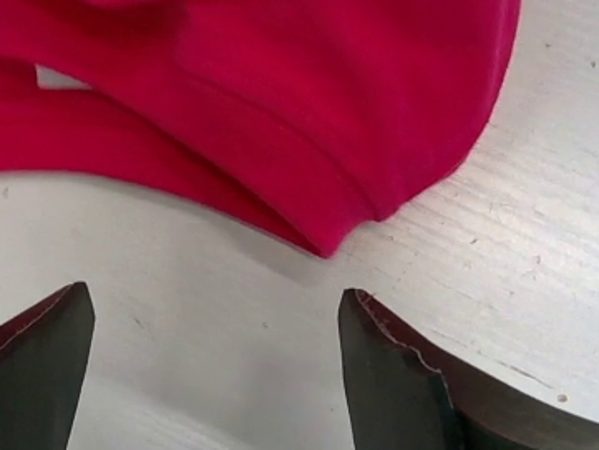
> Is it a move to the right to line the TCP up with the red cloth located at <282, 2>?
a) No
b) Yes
b
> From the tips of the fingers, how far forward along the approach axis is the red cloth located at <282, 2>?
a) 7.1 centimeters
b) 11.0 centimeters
a
